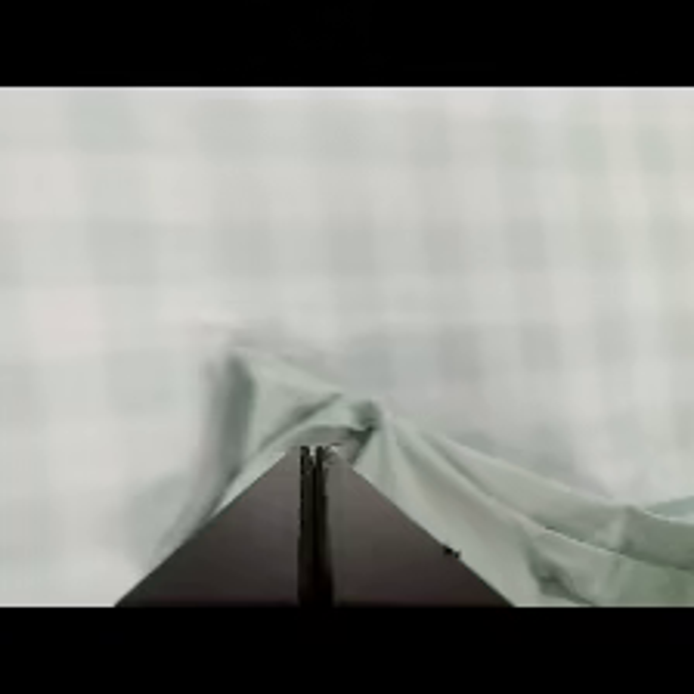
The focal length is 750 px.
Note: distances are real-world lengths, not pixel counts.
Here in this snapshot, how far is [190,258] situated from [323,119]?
0.134 metres

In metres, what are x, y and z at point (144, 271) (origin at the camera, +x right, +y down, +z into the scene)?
(-0.107, -0.053, 0.446)

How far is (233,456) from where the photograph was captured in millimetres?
464

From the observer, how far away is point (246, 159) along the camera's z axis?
0.474 m

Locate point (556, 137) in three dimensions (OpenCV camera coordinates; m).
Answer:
(0.181, -0.173, 0.580)

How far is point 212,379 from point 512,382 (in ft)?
0.753

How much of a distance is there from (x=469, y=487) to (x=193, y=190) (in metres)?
0.278

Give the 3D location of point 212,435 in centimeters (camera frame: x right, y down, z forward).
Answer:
(-6.9, 4.7, 45.9)

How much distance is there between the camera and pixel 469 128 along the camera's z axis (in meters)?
0.546

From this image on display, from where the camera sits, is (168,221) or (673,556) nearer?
(168,221)

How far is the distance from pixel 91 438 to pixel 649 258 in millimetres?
463

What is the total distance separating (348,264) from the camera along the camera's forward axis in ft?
1.647

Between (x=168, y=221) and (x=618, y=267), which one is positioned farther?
(x=618, y=267)

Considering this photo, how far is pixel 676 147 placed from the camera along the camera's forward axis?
24.95 inches

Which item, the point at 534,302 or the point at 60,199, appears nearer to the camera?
the point at 60,199

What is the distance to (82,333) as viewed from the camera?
1.409 ft

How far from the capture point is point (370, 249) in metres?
0.509

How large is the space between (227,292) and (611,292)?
32.0 cm

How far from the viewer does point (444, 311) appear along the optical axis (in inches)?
20.96

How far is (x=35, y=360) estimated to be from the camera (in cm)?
41.9

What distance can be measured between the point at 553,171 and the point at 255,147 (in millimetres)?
244
